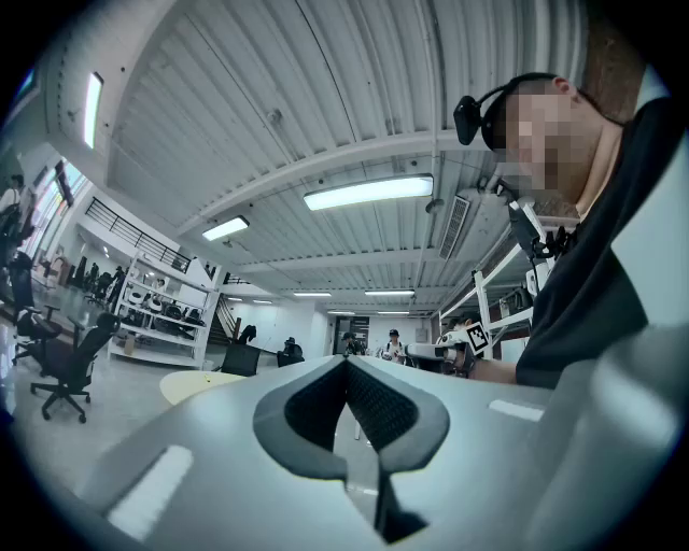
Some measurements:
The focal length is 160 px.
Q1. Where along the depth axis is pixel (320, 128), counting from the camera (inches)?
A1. 45.0 in.

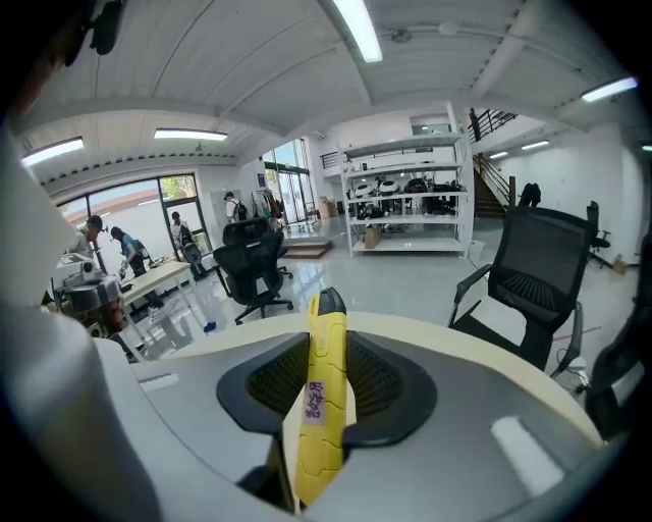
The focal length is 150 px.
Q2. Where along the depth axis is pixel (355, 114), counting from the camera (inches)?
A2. 87.4 in.

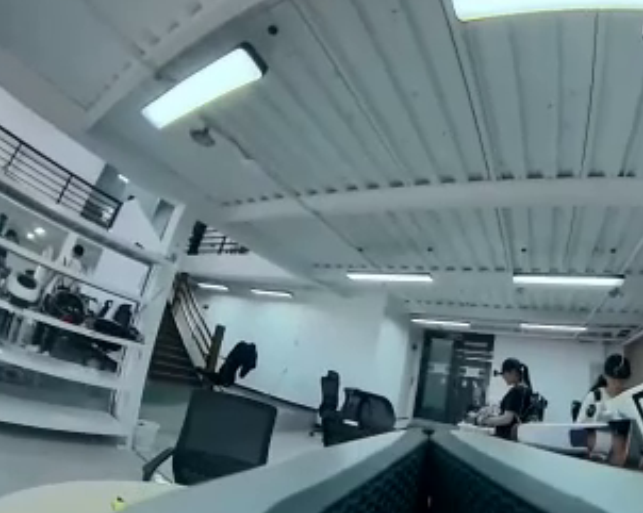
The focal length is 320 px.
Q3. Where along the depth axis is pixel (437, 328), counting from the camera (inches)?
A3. 188.3 in.

